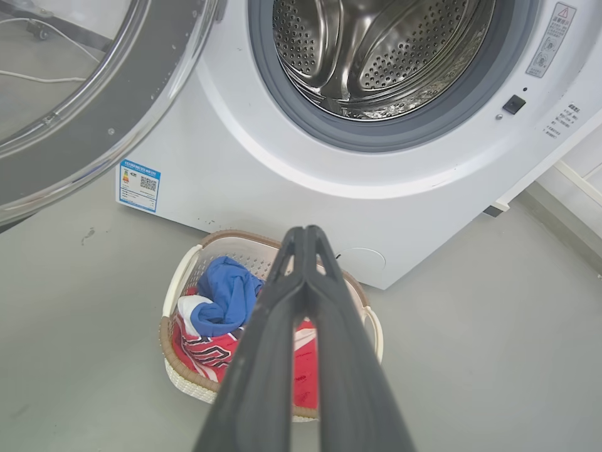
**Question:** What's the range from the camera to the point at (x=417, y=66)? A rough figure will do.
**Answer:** approximately 721 mm

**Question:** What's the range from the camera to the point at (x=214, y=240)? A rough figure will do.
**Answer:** approximately 477 mm

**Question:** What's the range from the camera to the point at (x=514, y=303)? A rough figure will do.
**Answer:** approximately 940 mm

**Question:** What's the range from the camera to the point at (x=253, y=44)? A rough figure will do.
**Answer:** approximately 386 mm

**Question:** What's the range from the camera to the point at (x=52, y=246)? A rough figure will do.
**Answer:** approximately 520 mm

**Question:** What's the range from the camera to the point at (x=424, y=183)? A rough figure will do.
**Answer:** approximately 501 mm

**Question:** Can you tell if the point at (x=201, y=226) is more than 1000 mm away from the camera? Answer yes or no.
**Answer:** no

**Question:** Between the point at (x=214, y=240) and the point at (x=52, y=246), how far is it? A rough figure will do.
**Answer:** approximately 291 mm

